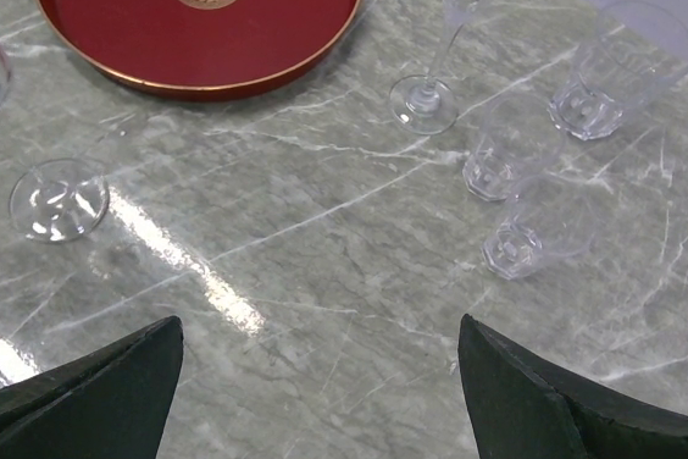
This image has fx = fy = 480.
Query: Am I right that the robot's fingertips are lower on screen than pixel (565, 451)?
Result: no
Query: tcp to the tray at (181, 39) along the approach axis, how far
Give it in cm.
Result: 36.0
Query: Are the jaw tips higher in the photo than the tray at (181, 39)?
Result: no
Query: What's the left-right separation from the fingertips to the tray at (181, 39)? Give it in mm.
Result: 139 to the left
